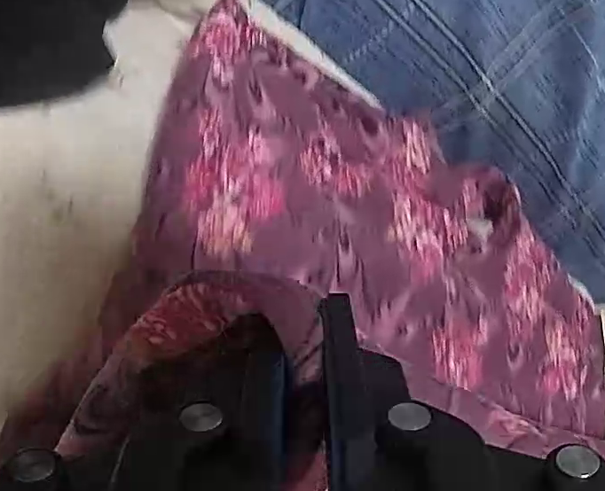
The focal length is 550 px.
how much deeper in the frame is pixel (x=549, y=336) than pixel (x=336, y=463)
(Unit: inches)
10.3 inches
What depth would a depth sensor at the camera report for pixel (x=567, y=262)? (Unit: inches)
17.1 inches
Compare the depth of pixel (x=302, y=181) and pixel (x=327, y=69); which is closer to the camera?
pixel (x=302, y=181)
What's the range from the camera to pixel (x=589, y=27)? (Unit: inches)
11.4 inches
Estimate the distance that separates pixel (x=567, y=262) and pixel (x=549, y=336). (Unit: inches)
5.0 inches
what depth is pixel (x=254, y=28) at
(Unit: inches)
9.7 inches
